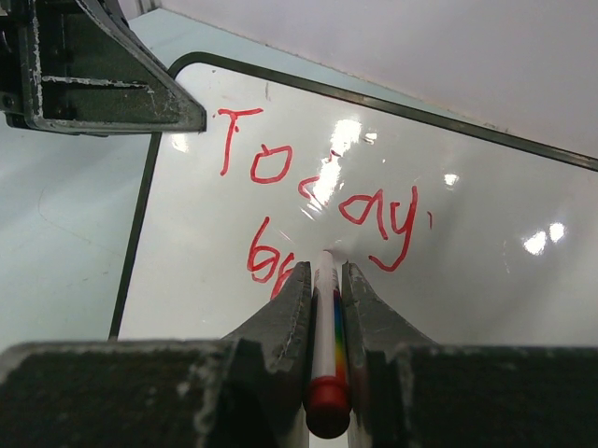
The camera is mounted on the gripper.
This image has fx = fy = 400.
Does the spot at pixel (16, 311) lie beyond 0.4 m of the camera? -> no
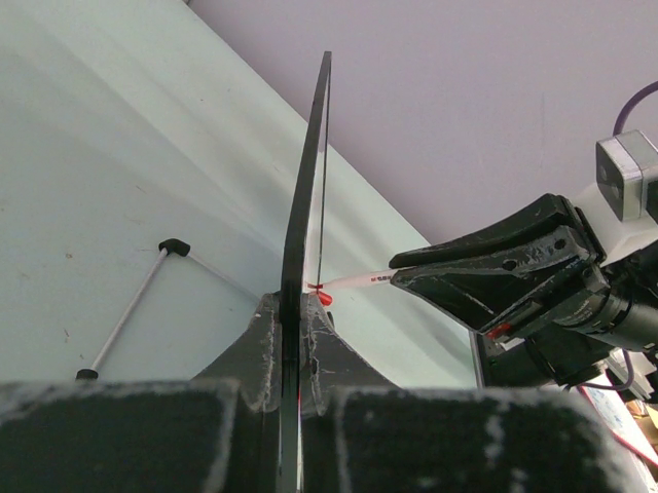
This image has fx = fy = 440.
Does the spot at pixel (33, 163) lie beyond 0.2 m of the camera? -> yes
